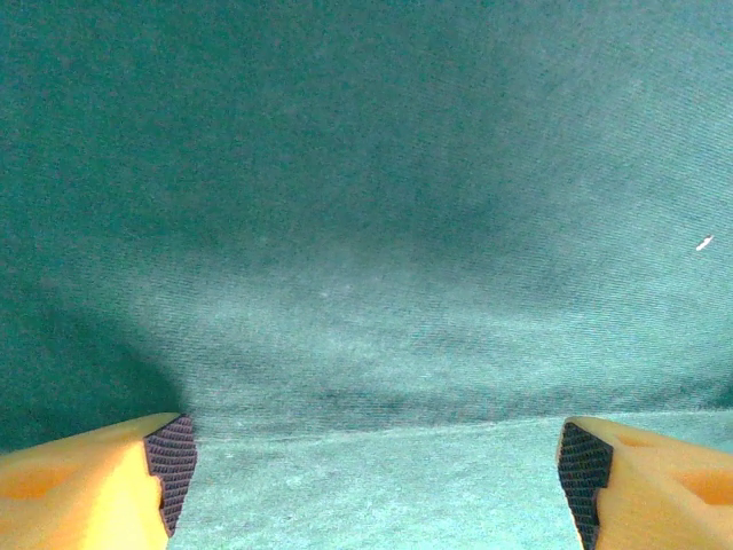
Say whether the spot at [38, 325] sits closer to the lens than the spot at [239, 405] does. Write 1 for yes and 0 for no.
1
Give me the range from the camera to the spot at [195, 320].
0.09 meters, roughly.
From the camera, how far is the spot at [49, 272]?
Maybe 0.08 meters.
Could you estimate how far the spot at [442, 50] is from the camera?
I'd say 0.08 meters.
